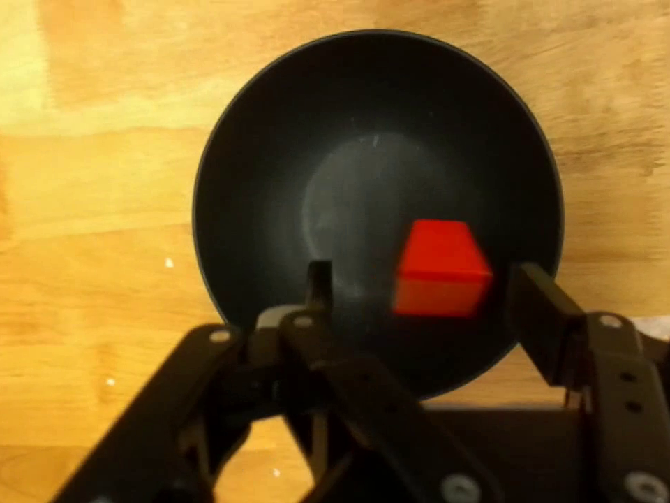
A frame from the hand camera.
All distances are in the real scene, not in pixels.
How far is the spot at pixel (x=286, y=207) from the spot at pixel (x=529, y=216)? 13.3 cm
am i right that the spot at pixel (x=529, y=216) is further from camera than the spot at pixel (x=286, y=207)
Write 1 for yes and 0 for no. 0
How far is it from the spot at pixel (x=491, y=77) over to the spot at pixel (x=560, y=86)? 7.6 cm
From the camera, how far is the spot at pixel (x=560, y=86)? 26.6 cm
How far away does the spot at pixel (x=491, y=77) sit from the point where this was shot? 21.2 cm
Is the spot at pixel (x=294, y=26) or is the spot at pixel (x=32, y=397) the farther one from the camera? the spot at pixel (x=32, y=397)
Kindly provide the distance between the spot at pixel (x=98, y=301) and the spot at pixel (x=294, y=26). 22.1 cm
